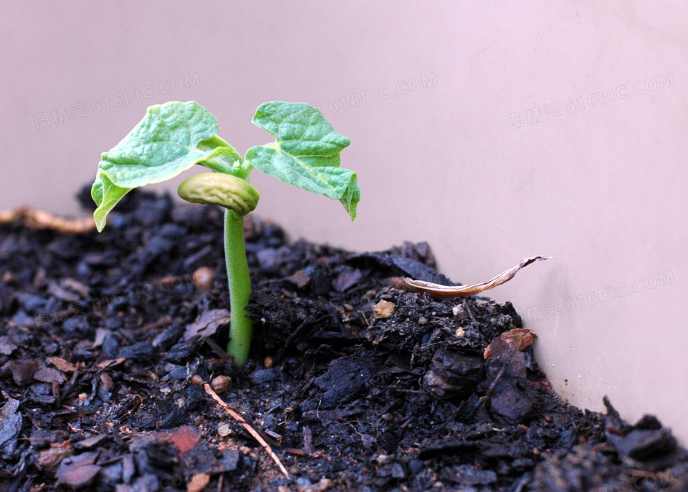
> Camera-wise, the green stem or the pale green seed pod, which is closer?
the pale green seed pod
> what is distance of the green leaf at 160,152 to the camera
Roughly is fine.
6 in
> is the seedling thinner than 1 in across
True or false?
false
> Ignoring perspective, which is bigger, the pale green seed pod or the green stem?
the green stem
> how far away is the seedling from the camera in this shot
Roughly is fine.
6 in
